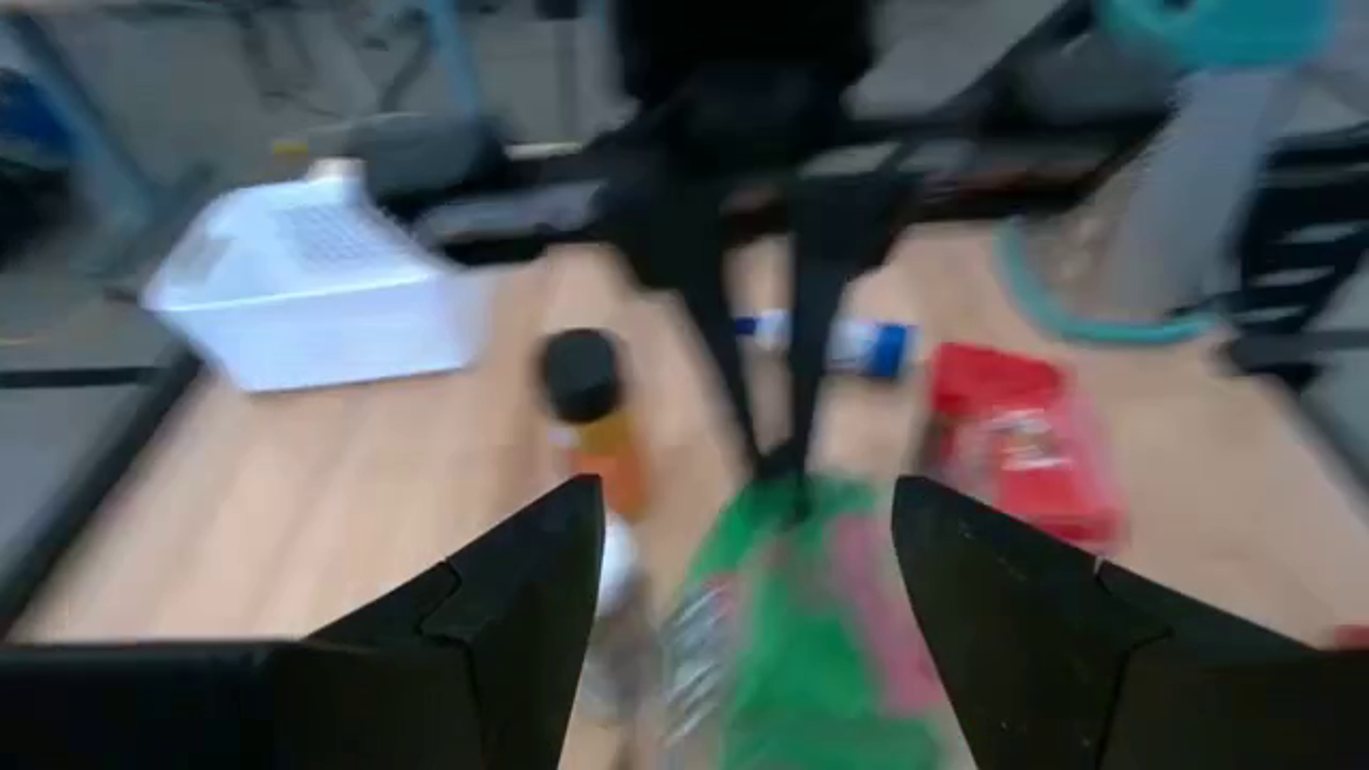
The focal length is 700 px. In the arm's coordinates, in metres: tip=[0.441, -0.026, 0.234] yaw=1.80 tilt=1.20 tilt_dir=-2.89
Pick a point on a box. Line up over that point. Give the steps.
Box: pixel (796, 610)
Going straight down, the gripper lands at: (755, 617)
Offset right in the image ≈ 0.009 m
Offset up in the image ≈ 0.002 m
Image right, in the arm's axes = (cos(yaw), sin(yaw)) = (cos(1.80), sin(1.80)) = (-0.227, 0.974)
Image up, in the arm's axes = (-sin(yaw), cos(yaw)) = (-0.974, -0.227)
Move = offset right * image right + offset up * image up = 0.009 * (-0.227, 0.974) + 0.002 * (-0.974, -0.227) = (-0.004, 0.008) m
New position = tip + move = (0.441, -0.026) + (-0.004, 0.008) = (0.437, -0.018) m
Distance to move = sqrt((-0.004)^2 + 0.008^2) = 0.009 m
Lined up to begin with (within 0.02 m)? 0.009 < 0.02, so yes
